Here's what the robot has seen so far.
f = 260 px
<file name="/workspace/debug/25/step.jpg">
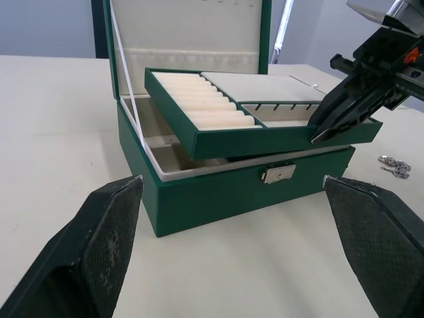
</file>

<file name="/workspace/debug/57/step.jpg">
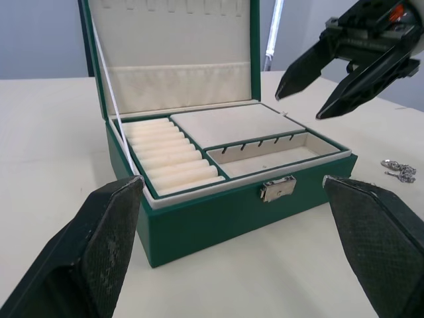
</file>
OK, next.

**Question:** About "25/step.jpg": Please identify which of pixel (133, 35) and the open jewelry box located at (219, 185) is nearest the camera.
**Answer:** the open jewelry box located at (219, 185)

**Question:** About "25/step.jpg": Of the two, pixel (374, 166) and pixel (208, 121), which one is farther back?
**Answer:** Pixel (374, 166), it's more distant.

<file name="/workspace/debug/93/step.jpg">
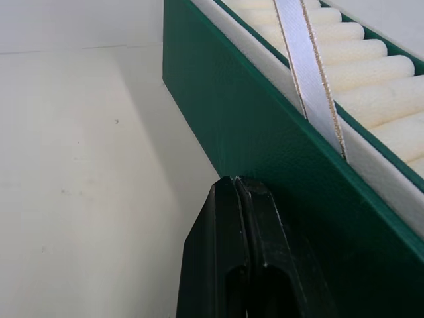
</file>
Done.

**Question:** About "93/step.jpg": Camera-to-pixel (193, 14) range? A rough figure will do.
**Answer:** Looks like 0.11 m.

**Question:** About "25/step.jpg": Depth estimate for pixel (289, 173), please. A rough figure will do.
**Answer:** I'd estimate 0.24 m.

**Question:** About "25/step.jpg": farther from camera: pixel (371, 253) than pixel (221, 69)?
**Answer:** no

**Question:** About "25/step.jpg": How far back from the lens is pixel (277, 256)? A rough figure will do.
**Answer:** 0.23 m or so.

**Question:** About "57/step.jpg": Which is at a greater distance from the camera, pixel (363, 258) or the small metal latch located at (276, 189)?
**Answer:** The small metal latch located at (276, 189) is further away.

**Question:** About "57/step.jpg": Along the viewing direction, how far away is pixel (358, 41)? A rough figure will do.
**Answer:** 0.21 m or so.

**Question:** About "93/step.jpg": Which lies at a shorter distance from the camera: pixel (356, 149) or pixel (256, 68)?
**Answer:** Closer: pixel (356, 149)

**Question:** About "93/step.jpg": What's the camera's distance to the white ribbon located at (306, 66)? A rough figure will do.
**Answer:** Somewhere near 0.07 m.

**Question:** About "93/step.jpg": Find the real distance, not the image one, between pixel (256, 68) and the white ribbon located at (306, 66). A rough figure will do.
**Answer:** Roughly 0.02 m.

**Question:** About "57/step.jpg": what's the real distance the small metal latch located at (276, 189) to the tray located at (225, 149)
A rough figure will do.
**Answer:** Estimated: 0.07 m.

